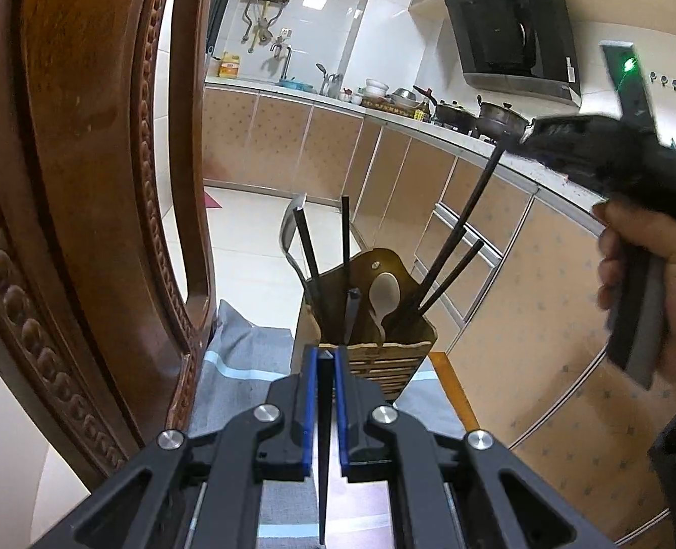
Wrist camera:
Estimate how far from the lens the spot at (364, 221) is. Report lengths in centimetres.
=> It's about 180 centimetres away.
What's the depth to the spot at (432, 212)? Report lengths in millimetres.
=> The spot at (432, 212) sits about 1156 millimetres away.
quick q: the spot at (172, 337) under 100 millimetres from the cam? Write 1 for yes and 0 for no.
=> 0
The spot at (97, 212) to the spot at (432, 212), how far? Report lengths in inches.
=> Roughly 46 inches in a straight line.
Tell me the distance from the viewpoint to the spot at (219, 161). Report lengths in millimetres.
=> The spot at (219, 161) sits about 1977 millimetres away.
